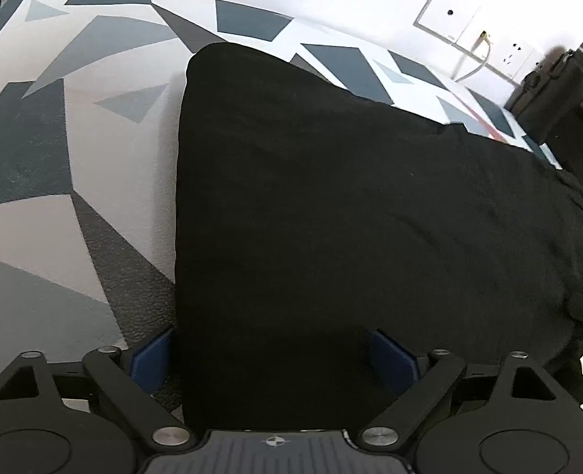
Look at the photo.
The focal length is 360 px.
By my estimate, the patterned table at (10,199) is 16.4 centimetres from the camera.
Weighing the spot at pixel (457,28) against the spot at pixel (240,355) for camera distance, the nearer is the spot at pixel (240,355).
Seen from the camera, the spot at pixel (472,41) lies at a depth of 50.3 centimetres.
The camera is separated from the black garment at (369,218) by 21.7 centimetres.
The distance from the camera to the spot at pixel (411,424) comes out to 6.4 centimetres.
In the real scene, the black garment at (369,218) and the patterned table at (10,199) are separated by 22.1 centimetres, point to point.
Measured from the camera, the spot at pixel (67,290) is 15.3 centimetres away.
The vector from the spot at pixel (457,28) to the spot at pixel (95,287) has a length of 62.6 centimetres.
